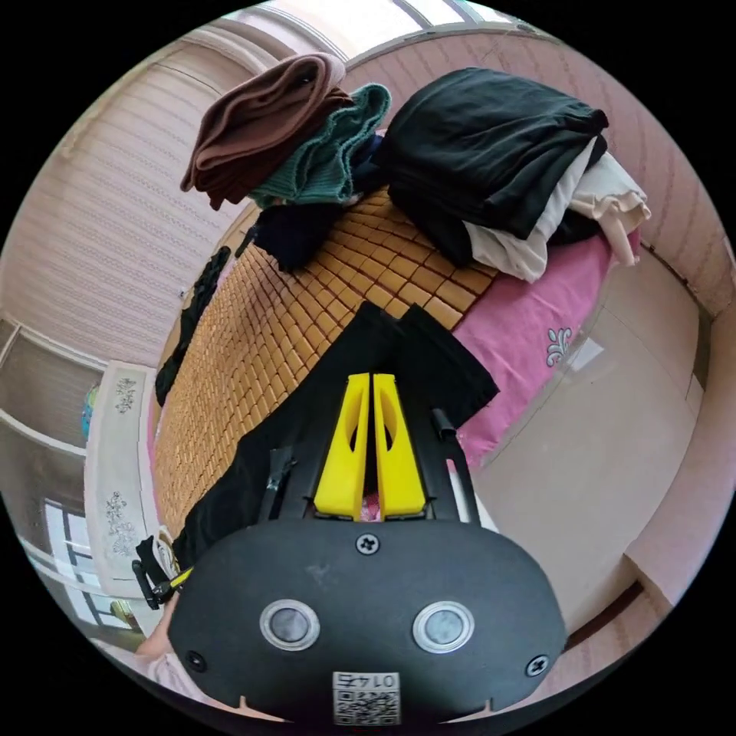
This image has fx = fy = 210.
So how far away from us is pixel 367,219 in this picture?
About 33.6 centimeters from the camera.

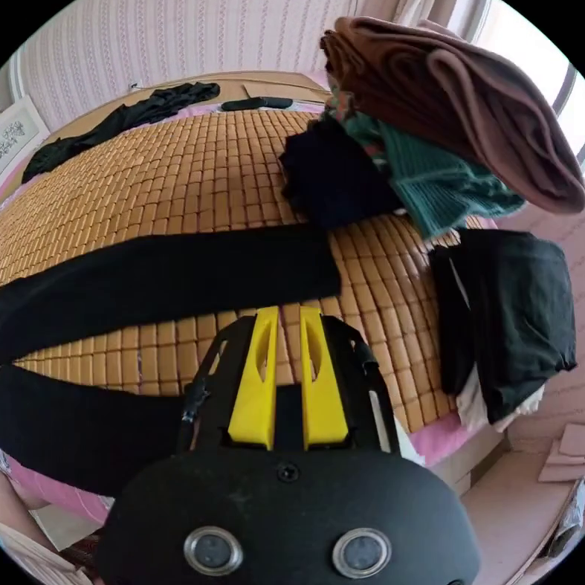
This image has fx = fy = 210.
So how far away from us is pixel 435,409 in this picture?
About 22.4 centimeters from the camera.

